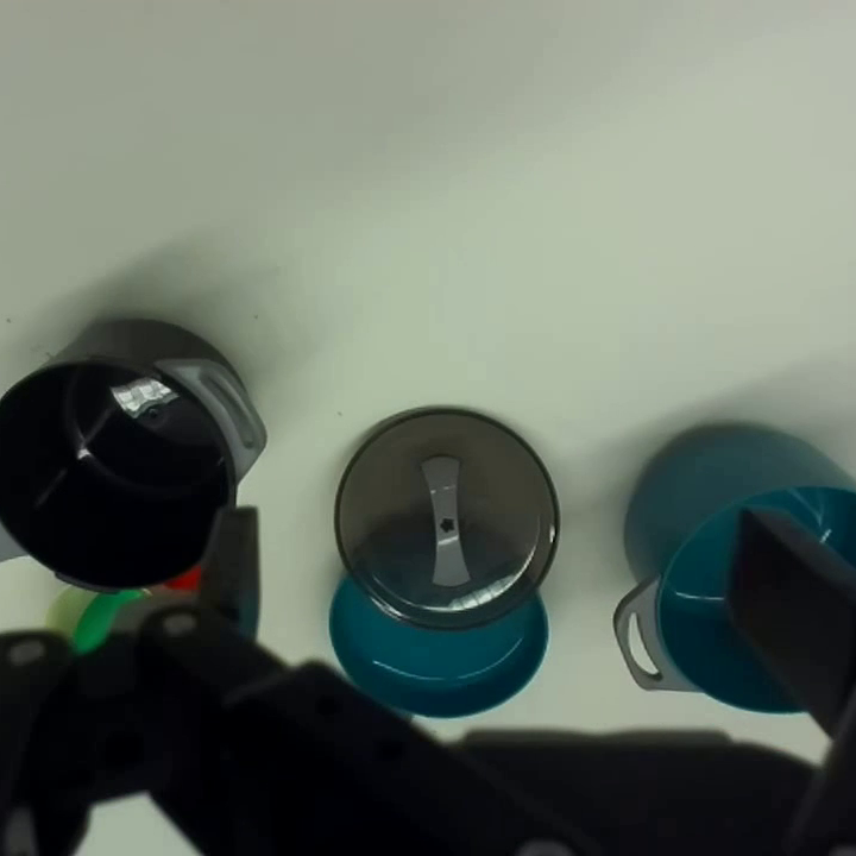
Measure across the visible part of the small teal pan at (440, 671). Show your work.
True span ≈ 11.2 cm
Opposite edges: (331, 641), (542, 661)
Span in the image = √((542 − 331)² + (661 − 641)²) = 212 px
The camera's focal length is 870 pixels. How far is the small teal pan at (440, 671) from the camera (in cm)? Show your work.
Depth = focal length × true span / span in the image = 870 × 11.2 / 212 = 46.0 cm
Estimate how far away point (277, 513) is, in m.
0.474
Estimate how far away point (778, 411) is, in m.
0.425
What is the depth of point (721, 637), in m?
0.440
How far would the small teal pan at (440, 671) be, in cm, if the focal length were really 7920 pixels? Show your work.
Depth = focal length × true span / span in the image = 7920 × 11.2 / 212 = 418.4 cm
